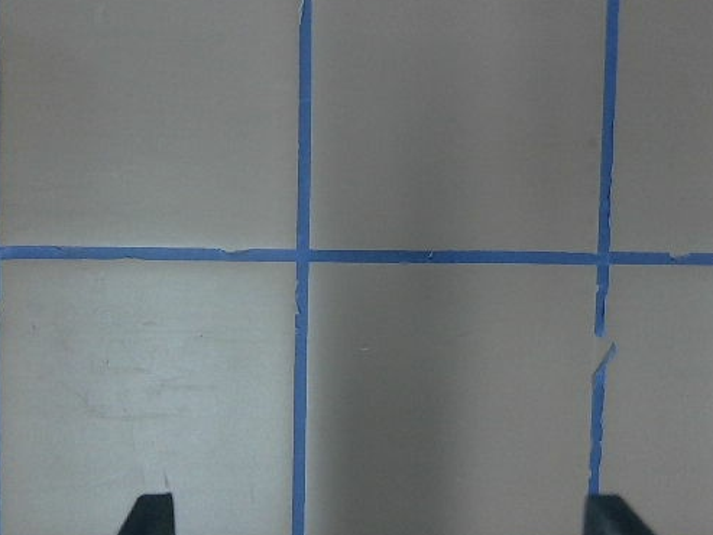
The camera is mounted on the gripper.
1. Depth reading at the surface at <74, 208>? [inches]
Around 20.0 in.
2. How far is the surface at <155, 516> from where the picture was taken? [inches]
Around 5.2 in.
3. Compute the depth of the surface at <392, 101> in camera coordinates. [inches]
Around 20.8 in.
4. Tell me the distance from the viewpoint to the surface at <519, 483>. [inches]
Around 21.6 in.
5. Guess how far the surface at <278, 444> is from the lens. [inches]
Around 20.9 in.
